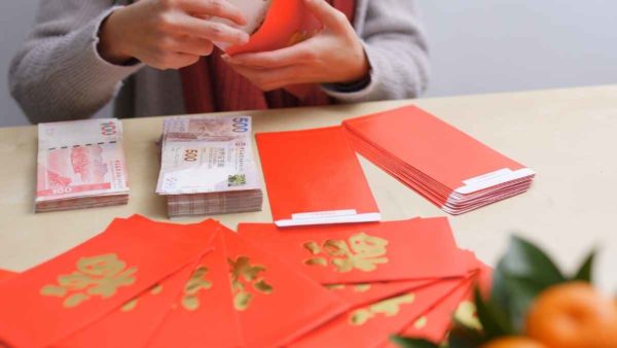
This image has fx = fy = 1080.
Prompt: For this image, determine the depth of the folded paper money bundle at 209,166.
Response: roughly 85.1 centimeters

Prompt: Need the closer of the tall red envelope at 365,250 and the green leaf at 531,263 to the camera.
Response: the green leaf

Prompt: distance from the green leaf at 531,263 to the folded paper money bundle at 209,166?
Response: roughly 33.6 centimeters

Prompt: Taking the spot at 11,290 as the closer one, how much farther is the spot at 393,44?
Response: roughly 36.0 centimeters

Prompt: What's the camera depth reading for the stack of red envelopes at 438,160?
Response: roughly 89.6 centimeters

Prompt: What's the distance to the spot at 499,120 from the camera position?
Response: roughly 97.5 centimeters

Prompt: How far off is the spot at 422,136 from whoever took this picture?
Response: roughly 93.8 centimeters

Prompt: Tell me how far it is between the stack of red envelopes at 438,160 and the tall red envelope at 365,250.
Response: roughly 15.0 centimeters

